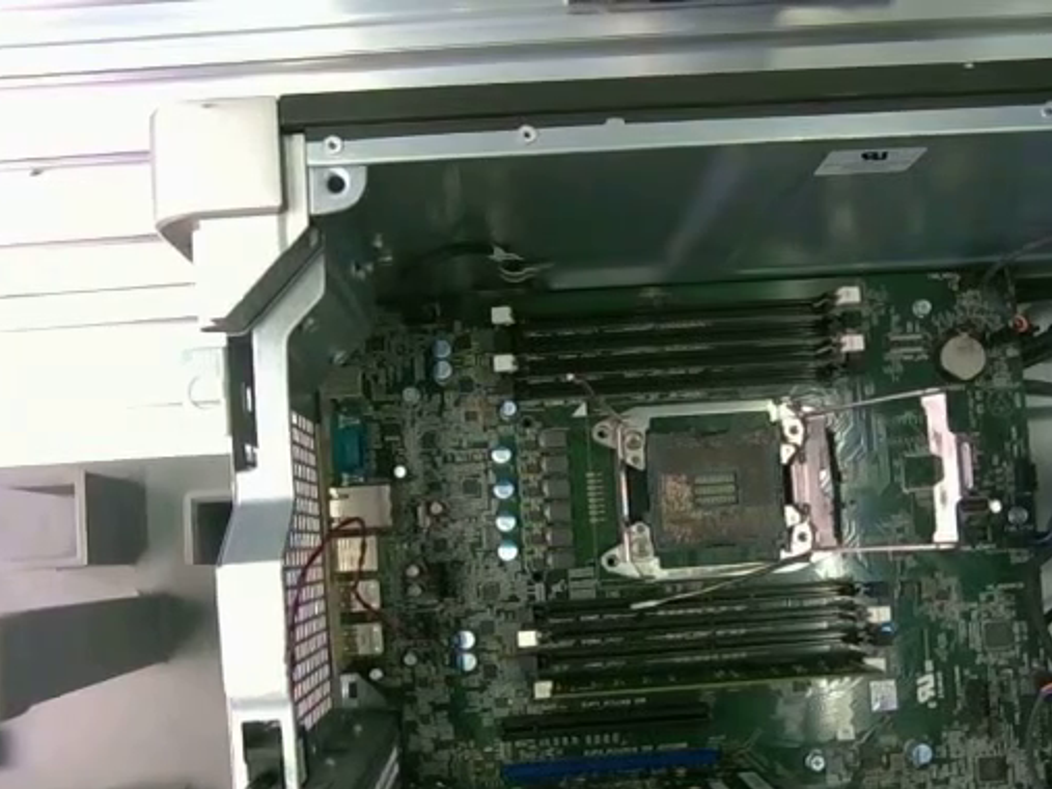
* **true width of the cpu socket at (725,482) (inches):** 3.6
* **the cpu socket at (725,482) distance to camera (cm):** 35.8
